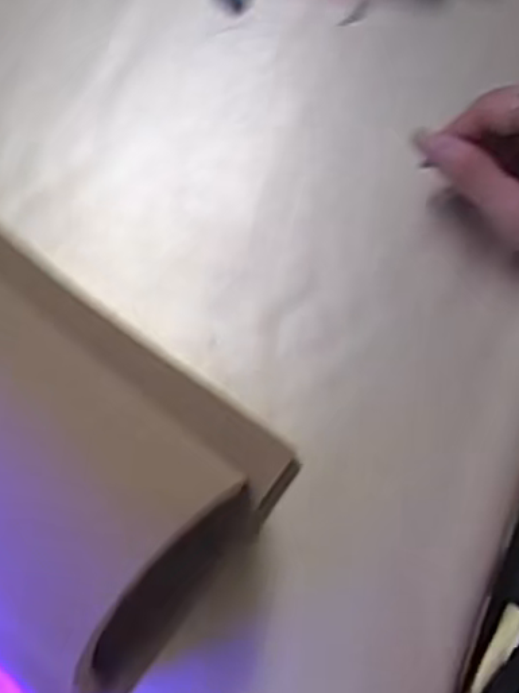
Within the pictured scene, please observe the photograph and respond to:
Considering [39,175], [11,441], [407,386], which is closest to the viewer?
[11,441]

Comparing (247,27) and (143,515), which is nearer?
(143,515)

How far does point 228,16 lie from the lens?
1.624ft

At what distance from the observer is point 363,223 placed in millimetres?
458

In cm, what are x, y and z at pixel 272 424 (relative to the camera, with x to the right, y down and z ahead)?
(0.6, 3.7, 42.0)

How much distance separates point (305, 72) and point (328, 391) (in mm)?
185

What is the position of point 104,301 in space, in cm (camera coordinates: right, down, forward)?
(-8.1, -2.4, 44.5)

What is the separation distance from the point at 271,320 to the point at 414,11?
0.666 feet

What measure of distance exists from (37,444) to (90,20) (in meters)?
0.267

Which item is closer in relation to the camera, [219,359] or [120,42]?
[219,359]

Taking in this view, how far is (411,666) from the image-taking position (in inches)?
15.79

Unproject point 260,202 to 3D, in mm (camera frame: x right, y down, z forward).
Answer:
(0, -77, 462)

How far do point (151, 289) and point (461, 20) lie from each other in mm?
235

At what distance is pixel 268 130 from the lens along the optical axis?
1.560 ft

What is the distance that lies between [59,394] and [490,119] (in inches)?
9.39

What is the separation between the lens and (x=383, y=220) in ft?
1.501

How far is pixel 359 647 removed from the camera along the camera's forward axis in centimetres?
40.3

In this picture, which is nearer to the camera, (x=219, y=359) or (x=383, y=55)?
(x=219, y=359)

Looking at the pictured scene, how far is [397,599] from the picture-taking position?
407 mm

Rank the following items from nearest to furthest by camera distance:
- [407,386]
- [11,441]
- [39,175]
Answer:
[11,441]
[407,386]
[39,175]

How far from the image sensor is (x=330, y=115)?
478 millimetres

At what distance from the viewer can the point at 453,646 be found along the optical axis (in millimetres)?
403

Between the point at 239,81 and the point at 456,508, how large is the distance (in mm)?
256
